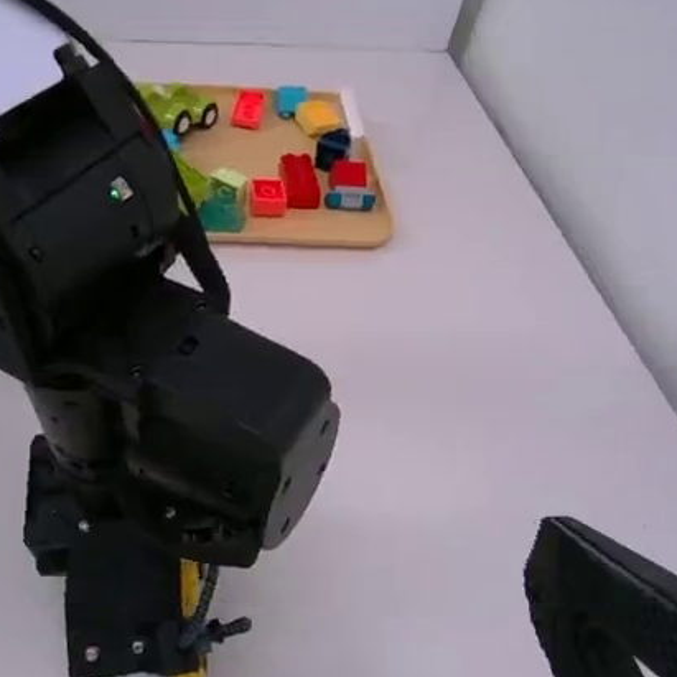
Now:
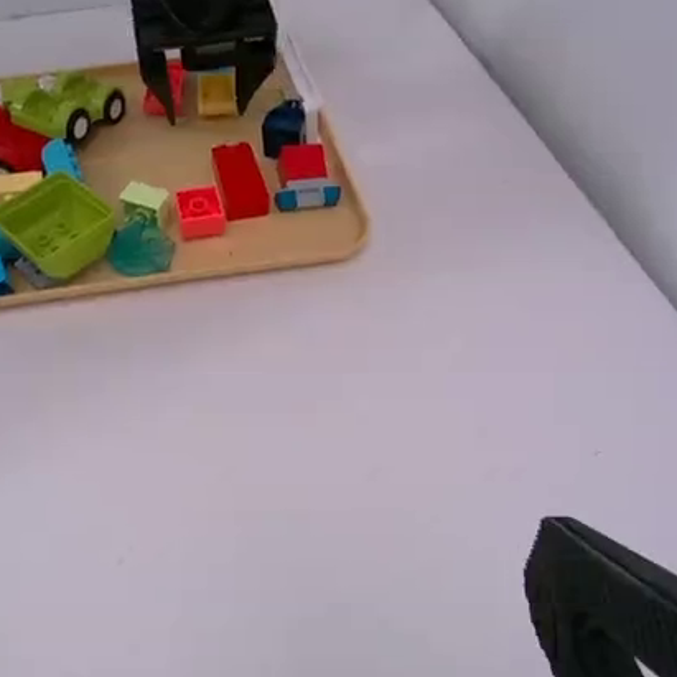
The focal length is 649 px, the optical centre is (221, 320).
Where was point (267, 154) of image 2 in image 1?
[319, 164]
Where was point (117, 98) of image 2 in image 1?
[212, 109]
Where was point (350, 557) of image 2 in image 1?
[353, 433]
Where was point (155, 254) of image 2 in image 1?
[232, 220]
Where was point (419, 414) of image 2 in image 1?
[414, 354]
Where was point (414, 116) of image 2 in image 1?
[438, 157]
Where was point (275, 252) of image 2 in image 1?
[321, 234]
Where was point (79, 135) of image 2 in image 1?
[182, 130]
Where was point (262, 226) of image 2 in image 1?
[313, 216]
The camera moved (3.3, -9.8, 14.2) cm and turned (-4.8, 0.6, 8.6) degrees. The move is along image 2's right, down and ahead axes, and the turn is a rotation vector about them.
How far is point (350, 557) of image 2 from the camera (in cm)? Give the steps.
Match in image 1: (353, 433)
Lens distortion: small
Corrected for the turn = (353, 433) rotated by (4.8, -0.6, -8.6) degrees = (356, 358)
Shift in y = 358 − 557 = -199 px
Pixels from centre = 358 − 320 = 38 px
Depth = (focal length × move down − pixels from centre × move ahead) / shift = (649 × (-9.8) − 38 × 14.2) / (-199) = (-6360.2 − 539.6) / (-199) = -6899.8 / (-199) = 34.7 cm
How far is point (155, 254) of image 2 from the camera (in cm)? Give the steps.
Match in image 1: (232, 220)
Lens distortion: small
Corrected for the turn = (232, 220) rotated by (4.8, -0.6, -8.6) degrees = (206, 164)
Shift in y = 164 − 254 = -90 px
Pixels from centre = 164 − 320 = -156 px
Depth = (focal length × move down − pixels from centre × move ahead) / shift = (649 × (-9.8) − (-156) × 14.2) / (-90) = (-6360.2 − (-2215.2)) / (-90) = -4145 / (-90) = 46.1 cm
